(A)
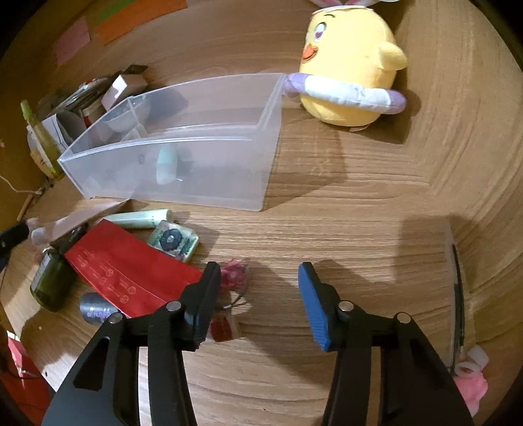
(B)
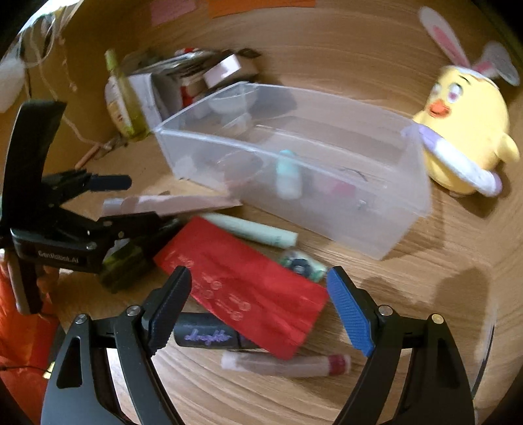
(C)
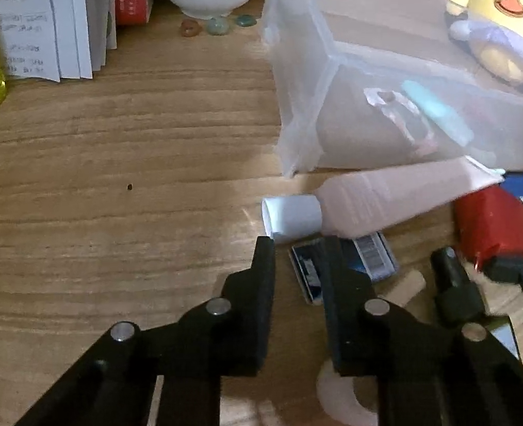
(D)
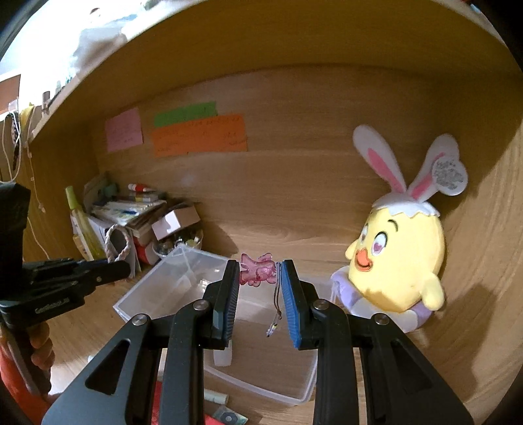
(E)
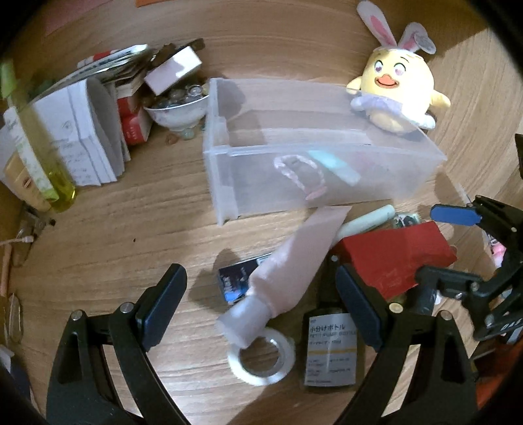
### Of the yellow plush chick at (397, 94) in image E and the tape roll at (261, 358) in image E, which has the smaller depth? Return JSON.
{"value": "tape roll"}

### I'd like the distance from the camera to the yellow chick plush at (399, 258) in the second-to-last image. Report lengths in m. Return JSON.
{"value_m": 0.179}

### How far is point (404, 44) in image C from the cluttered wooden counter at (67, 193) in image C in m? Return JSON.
{"value_m": 0.312}

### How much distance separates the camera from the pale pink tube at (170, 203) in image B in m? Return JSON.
{"value_m": 0.179}

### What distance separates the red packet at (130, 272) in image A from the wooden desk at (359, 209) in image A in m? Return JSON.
{"value_m": 0.183}

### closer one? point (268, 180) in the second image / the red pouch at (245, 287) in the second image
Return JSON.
{"value": "red pouch at (245, 287) in the second image"}

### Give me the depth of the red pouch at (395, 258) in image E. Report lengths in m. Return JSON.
{"value_m": 0.126}

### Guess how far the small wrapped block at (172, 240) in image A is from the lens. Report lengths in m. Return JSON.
{"value_m": 0.141}

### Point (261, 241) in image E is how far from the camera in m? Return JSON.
{"value_m": 0.164}

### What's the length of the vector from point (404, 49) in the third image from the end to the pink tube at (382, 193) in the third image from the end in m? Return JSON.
{"value_m": 0.210}

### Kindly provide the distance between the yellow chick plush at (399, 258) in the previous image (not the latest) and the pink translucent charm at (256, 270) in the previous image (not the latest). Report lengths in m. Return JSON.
{"value_m": 0.163}

